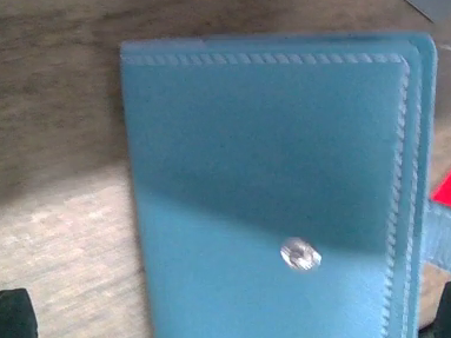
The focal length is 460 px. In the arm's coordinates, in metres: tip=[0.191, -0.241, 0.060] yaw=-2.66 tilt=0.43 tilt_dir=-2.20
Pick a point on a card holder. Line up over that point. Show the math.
Card holder: pixel (276, 226)
Going straight down, the gripper lands at: (191, 249)
Offset right in the image ≈ 0.019 m
Offset up in the image ≈ 0.009 m
Image right, in the arm's axes = (cos(yaw), sin(yaw)) = (cos(-2.66), sin(-2.66)) = (-0.886, -0.463)
Image up, in the arm's axes = (-sin(yaw), cos(yaw)) = (0.463, -0.886)
Move = offset right × image right + offset up × image up = 0.019 × (-0.886, -0.463) + 0.009 × (0.463, -0.886) = (-0.013, -0.017) m
Goal = tip + move = (0.191, -0.241) + (-0.013, -0.017) = (0.178, -0.258) m
Distance to move = √((-0.013)² + (-0.017)²) = 0.021 m
Already lined up (within 0.02 m)? 0.021 ≥ 0.02, so no
